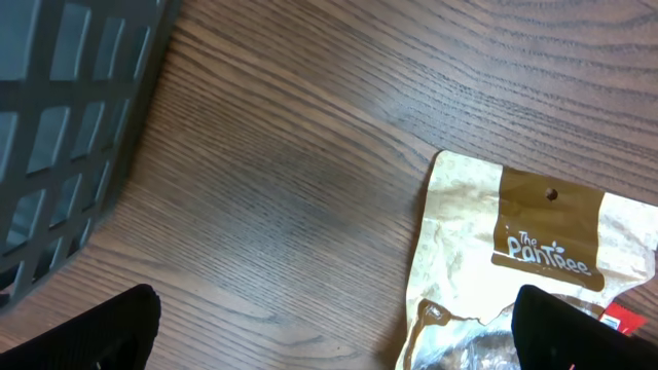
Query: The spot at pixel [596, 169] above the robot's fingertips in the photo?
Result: Yes.
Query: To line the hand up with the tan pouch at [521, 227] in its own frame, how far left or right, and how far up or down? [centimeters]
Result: Right: 11.9 cm, then down: 4.1 cm.
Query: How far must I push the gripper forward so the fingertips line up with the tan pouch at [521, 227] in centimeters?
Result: 10.3 cm.
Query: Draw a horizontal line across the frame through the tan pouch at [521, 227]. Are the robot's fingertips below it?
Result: Yes.
